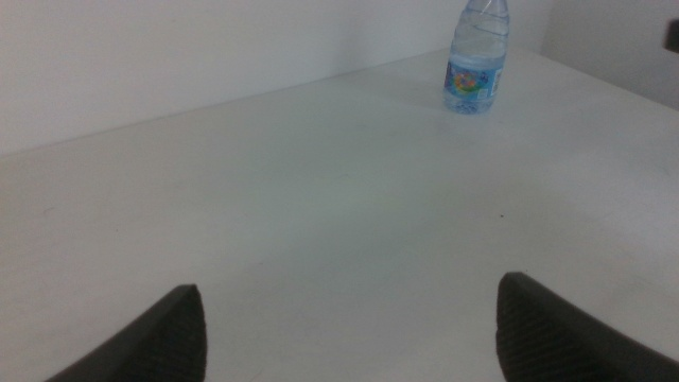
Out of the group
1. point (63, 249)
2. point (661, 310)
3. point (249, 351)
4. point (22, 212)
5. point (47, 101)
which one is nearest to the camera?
point (249, 351)

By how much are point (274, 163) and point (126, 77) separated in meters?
0.20

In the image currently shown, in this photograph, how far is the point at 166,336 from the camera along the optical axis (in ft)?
0.31

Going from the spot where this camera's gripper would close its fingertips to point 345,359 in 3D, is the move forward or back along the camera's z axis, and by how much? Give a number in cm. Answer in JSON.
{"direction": "forward", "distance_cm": 20.6}

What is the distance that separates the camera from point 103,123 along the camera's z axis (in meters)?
0.57

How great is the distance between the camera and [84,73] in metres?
0.53

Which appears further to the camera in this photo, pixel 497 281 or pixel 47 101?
pixel 47 101

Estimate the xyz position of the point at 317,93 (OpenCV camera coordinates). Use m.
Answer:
(-0.030, -0.133, 0.665)

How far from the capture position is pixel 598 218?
450 mm

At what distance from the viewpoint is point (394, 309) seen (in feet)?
1.18

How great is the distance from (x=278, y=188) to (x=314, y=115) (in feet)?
0.54

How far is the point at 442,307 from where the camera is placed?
0.36 meters

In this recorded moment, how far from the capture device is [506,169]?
0.52 metres

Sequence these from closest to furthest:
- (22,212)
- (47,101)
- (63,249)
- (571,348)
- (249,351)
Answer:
(571,348) < (249,351) < (63,249) < (22,212) < (47,101)

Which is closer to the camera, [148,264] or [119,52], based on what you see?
[148,264]

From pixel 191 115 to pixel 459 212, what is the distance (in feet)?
1.18

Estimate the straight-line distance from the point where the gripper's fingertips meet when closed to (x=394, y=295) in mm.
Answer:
259

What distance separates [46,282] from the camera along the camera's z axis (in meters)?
0.38

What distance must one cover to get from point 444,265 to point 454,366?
9.5cm

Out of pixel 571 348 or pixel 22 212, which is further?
pixel 22 212

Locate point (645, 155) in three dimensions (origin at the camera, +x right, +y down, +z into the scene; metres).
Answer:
(0.340, -0.038, 0.537)

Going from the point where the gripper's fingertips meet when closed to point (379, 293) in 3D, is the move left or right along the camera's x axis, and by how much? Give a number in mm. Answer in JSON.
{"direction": "right", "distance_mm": 27}

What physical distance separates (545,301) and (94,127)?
0.58m

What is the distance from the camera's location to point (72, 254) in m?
0.41

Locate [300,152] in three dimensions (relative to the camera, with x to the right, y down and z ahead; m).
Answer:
(-0.044, -0.043, 0.543)

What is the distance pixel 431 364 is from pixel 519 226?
17.6 centimetres

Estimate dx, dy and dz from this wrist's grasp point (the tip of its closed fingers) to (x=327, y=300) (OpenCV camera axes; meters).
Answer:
(-0.013, 0.053, 0.247)
